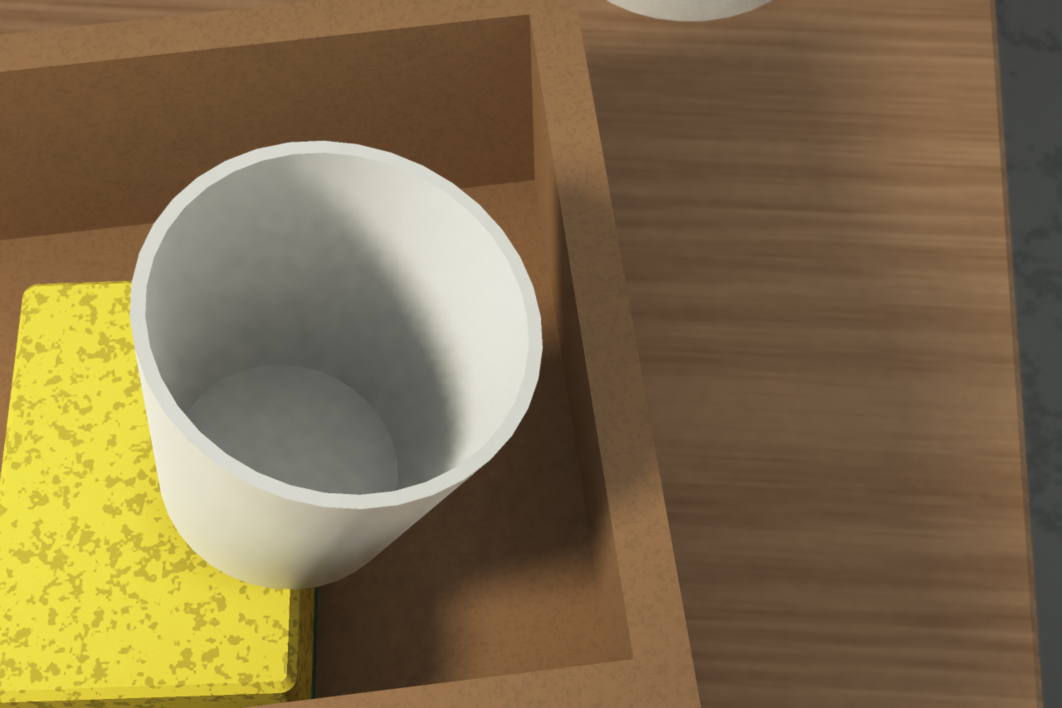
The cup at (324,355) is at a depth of 474mm.
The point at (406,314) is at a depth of 451mm.
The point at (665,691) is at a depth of 403mm.
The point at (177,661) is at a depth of 446mm.
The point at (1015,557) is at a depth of 499mm.
